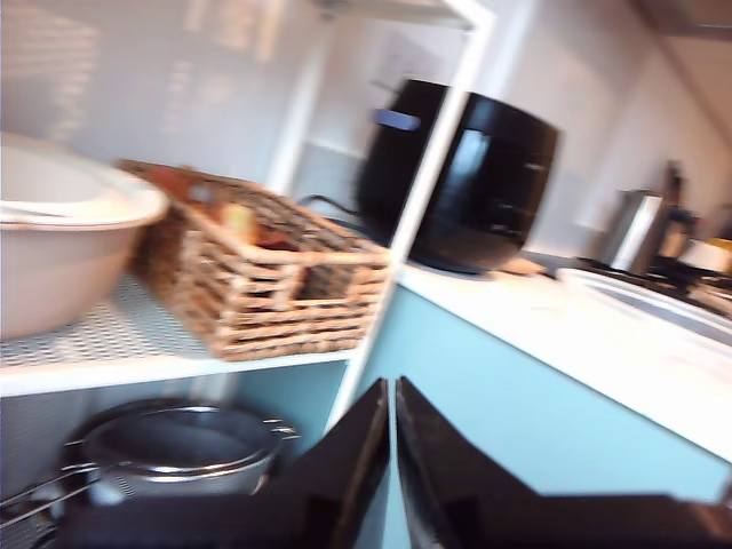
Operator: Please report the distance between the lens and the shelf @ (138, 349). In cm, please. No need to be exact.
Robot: 43 centimeters.
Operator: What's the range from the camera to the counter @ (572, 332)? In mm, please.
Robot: Approximately 586 millimeters.
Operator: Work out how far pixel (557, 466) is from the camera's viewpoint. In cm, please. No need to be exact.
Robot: Its depth is about 51 centimeters.
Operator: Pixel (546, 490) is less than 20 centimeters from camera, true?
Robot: No
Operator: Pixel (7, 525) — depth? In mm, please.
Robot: Maybe 597 millimeters.
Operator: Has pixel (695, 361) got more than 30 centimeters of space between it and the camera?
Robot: Yes
